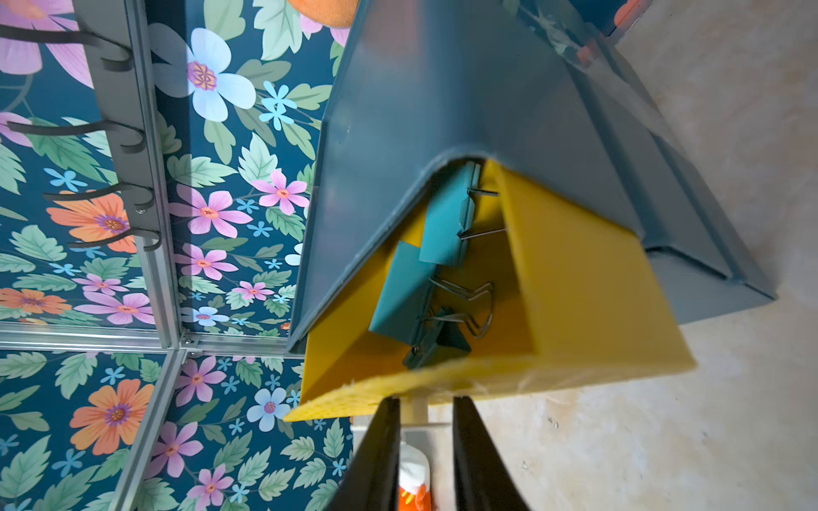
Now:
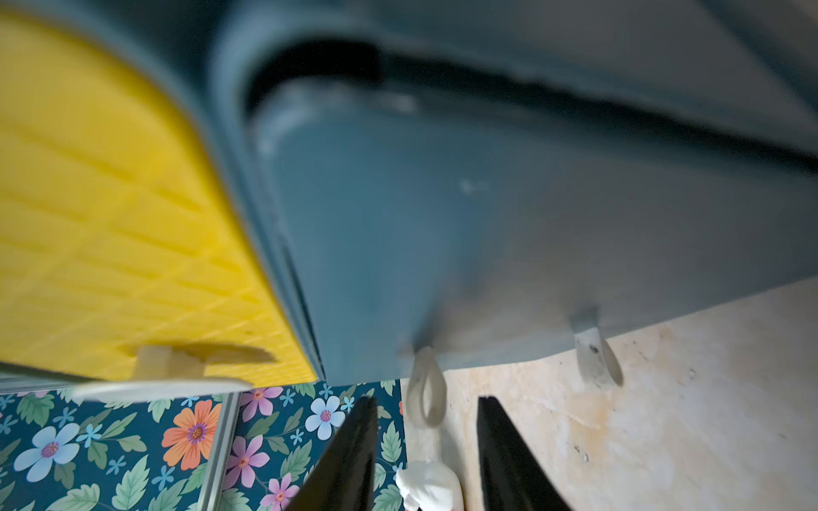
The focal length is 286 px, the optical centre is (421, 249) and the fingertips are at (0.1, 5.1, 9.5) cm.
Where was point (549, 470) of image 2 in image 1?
[523, 440]
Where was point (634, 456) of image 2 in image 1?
[592, 420]
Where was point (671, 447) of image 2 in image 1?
[616, 411]
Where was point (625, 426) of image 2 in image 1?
[588, 401]
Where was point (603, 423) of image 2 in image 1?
[573, 400]
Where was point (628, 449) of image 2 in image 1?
[588, 416]
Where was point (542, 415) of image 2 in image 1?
[523, 399]
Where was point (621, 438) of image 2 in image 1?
[584, 409]
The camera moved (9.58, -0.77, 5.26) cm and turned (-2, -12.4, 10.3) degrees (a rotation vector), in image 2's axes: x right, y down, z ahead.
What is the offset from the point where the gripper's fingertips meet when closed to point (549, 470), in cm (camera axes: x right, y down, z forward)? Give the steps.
Same point in image 1: (523, 440)
Lens distortion: small
Without the rotation = (523, 440) rotated by (2, 12.4, -10.3) degrees = (633, 419)
Disparity in x = 633 - 549 = 84 px
Pixels from centre = 633 - 421 = 212 px
Depth = (focal length × move right - pixels from centre × move ahead) / disparity = (286 × 9.58 - 212 × 5.26) / 84 = (2739.88 - 1115.12) / 84 = 1624.76 / 84 = 19.3 cm
Right of the camera ≈ 8.6 cm
Down from the camera ≈ 14.0 cm
From the fingertips = (right, down, depth) - fingertips = (8.6, 14.0, 19.3) - (0.1, 5.1, 9.5) = (8.5, 8.9, 9.8) cm
Between the fingers? no
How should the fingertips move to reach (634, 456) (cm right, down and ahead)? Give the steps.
Same point in image 1: (592, 420)
Lens distortion: small
Without the rotation = (592, 420) rotated by (2, 12.4, -10.3) degrees = (720, 393)
Disparity in x = 720 - 634 = 86 px
Pixels from centre = 720 - 421 = 299 px
Depth = (focal length × move right - pixels from centre × move ahead) / disparity = (286 × 9.58 - 299 × 5.26) / 86 = (2739.88 - 1572.74) / 86 = 1167.14 / 86 = 13.6 cm
Right of the camera ≈ 10.1 cm
Down from the camera ≈ 9.3 cm
From the fingertips = (right, down, depth) - fingertips = (10.1, 9.3, 13.6) - (0.1, 5.1, 9.5) = (10.0, 4.2, 4.1) cm
Between the fingers? no
